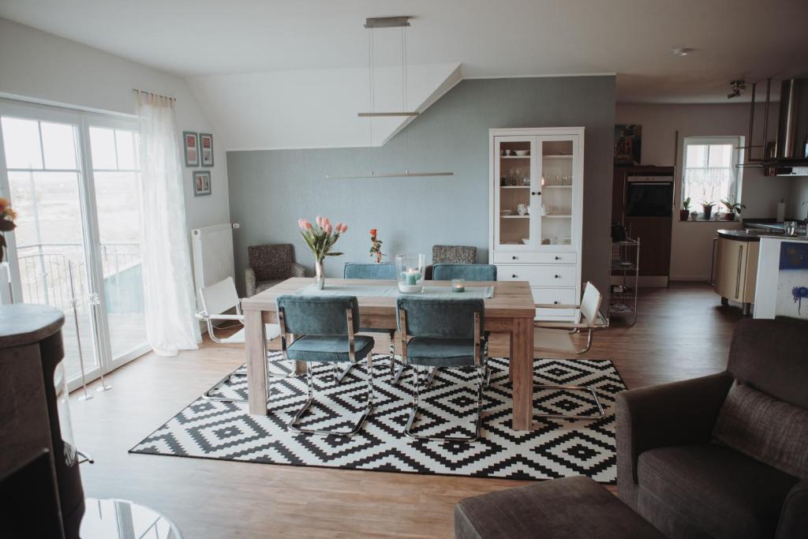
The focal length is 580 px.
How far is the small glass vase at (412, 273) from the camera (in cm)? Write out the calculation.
Opposite edges: (410, 254), (410, 293)
Actual size ≈ 26.9 cm
Size in pixels = 293 - 254 = 39 px
Depth = focal length · actual size / size in pixels = 580 · 26.9 / 39 = 400.1 cm
